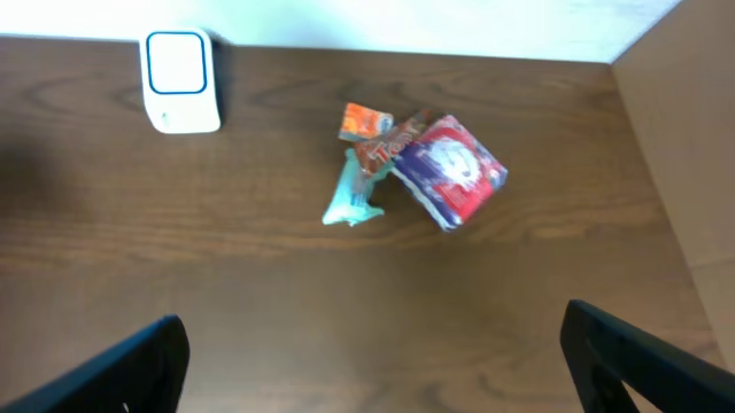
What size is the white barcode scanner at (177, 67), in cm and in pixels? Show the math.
Actual span ≈ 13.8 cm
Edges: (174, 28), (184, 132)
Span in pixels = √((184 − 174)² + (132 − 28)²) = 104 px
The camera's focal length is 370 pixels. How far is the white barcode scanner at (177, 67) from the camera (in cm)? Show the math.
Depth = focal length × actual span ÷ span in pixels = 370 × 13.8 ÷ 104 = 49.1 cm
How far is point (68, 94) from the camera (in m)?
0.538
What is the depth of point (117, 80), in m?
0.559
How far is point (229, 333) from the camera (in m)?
0.466
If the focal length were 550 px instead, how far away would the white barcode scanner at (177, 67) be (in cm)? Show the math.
Depth = focal length × actual span ÷ span in pixels = 550 × 13.8 ÷ 104 = 73.0 cm
